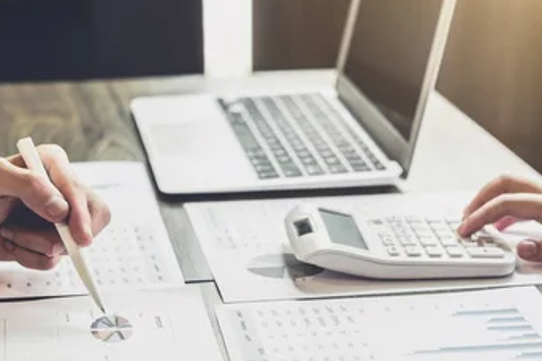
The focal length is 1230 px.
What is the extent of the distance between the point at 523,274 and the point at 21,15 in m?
1.72

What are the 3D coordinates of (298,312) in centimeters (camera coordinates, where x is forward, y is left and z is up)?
(106, -2, -11)

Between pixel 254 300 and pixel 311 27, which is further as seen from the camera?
pixel 311 27

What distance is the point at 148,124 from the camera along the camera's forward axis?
159 centimetres

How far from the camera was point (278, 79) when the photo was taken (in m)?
1.82

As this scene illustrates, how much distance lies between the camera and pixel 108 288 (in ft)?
3.65

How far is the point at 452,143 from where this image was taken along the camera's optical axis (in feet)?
5.10

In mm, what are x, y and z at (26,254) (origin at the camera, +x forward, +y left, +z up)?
(1159, 232, -70)

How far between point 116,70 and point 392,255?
158 cm

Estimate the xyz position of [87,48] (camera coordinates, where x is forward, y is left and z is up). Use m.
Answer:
(2.65, 0.39, 0.29)

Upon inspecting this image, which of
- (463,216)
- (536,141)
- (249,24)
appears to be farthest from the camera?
(249,24)

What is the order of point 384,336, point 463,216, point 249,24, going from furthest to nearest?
point 249,24 > point 463,216 > point 384,336

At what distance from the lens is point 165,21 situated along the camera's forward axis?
2.60 m

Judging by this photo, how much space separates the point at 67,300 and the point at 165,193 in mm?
293

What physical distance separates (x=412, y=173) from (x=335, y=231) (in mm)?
302

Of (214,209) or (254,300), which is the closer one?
(254,300)

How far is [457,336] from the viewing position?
102 cm

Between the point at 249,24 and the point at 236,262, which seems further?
the point at 249,24

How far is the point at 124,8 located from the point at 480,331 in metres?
1.69

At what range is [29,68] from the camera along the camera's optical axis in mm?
2655

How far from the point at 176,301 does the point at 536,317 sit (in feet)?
1.03

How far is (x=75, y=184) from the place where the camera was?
1.17 metres

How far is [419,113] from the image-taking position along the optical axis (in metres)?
1.38
